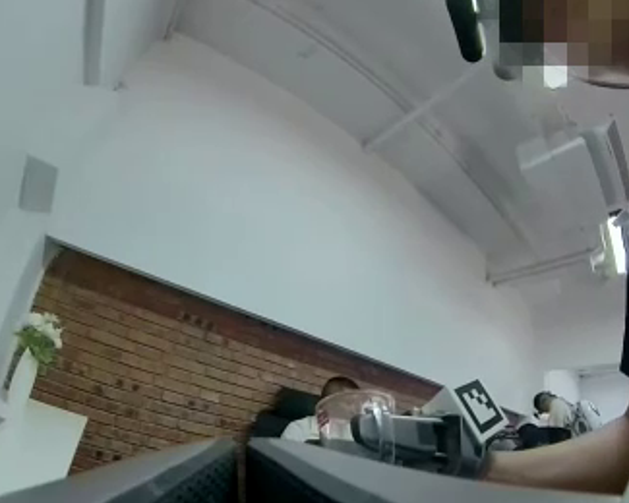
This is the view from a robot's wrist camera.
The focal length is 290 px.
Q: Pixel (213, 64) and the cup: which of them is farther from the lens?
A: pixel (213, 64)
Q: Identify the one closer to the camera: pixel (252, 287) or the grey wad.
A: not in this picture
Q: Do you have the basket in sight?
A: no
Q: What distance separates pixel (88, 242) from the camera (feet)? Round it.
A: about 3 feet
